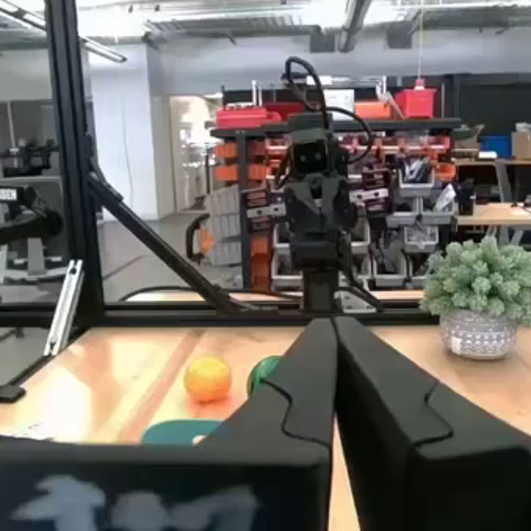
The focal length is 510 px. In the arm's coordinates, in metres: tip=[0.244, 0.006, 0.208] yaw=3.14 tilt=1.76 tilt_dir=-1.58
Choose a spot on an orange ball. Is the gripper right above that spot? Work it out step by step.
Orange ball: pixel (207, 373)
Spot straight below the gripper: below the image
Error right in the image: about -0.093 m
Error up in the image: about 0.399 m
Image right, in the arm's axes = (cos(yaw), sin(yaw)) = (cos(3.14), sin(3.14)) = (-1.000, 0.002)
Image up, in the arm's axes = (-sin(yaw), cos(yaw)) = (-0.002, -1.000)
Move = error right * image right + error up * image up = -0.093 * (-1.000, 0.002) + 0.399 * (-0.002, -1.000) = (0.092, -0.399) m
Target = tip + move = (0.244, 0.006) + (0.092, -0.399) = (0.336, -0.393) m
Length of the move = sqrt(0.092^2 + (-0.399)^2) = 0.409 m
Lined up (within 0.02 m)? 0.409 >= 0.02, so no
